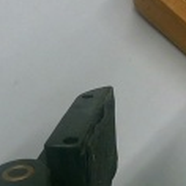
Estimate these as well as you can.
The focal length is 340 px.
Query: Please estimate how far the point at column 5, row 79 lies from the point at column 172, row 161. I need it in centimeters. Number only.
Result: 8.0
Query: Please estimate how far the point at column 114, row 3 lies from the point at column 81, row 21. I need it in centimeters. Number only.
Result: 1.9
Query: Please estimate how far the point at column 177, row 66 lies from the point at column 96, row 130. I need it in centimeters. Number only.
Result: 8.2
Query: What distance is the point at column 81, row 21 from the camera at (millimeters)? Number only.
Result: 171
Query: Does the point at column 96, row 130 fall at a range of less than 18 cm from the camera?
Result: yep
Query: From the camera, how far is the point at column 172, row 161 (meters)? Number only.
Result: 0.140
